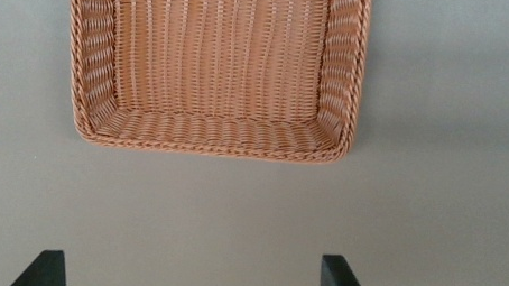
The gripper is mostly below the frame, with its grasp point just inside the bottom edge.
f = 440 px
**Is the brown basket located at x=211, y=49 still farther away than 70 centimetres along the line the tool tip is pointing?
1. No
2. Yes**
1

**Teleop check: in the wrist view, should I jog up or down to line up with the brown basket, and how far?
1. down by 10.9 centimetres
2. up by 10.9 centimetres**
2

